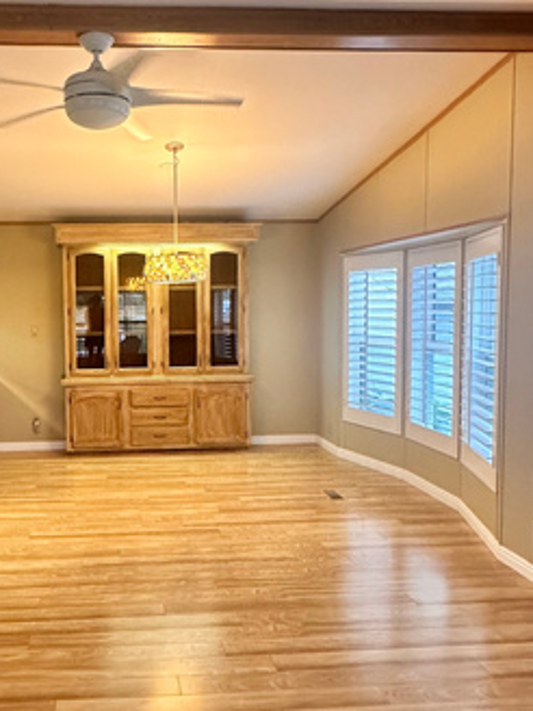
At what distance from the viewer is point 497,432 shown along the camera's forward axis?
4021 mm

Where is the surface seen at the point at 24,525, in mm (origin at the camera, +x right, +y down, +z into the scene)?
(-1747, 1210, 4007)

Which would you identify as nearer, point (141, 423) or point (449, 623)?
point (449, 623)

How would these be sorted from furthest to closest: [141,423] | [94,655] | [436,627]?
[141,423] > [436,627] > [94,655]

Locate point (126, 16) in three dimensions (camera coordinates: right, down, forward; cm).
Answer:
(-71, -163, 284)

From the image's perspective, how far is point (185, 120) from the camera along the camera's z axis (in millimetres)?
4234

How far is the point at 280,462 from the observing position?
608cm

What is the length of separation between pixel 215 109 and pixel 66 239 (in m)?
2.42

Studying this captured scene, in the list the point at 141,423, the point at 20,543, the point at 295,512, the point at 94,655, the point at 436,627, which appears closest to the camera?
the point at 94,655

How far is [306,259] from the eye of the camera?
6.93 metres

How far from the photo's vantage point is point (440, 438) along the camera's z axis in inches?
202

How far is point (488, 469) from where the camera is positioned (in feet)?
14.1

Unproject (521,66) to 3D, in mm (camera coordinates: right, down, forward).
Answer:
(1323, -1601, 3739)

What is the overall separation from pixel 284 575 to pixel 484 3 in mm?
3060

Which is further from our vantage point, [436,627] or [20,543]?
[20,543]

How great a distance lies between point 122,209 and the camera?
19.7 feet

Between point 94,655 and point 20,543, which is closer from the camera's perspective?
point 94,655

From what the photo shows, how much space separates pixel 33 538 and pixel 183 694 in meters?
1.92

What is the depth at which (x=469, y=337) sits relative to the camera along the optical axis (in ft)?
15.4

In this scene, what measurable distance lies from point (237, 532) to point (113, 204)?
349 cm

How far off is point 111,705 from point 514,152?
11.7 feet

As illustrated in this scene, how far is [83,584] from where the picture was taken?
3162 mm

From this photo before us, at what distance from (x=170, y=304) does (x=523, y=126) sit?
3.50 metres
